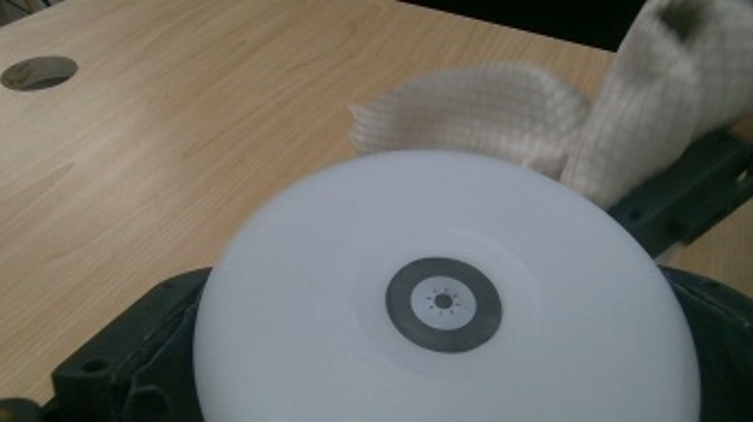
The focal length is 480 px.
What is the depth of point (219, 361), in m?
0.06
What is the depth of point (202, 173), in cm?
27.7
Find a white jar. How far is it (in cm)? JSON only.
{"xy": [445, 350], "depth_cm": 6.6}
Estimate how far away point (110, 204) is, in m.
0.26
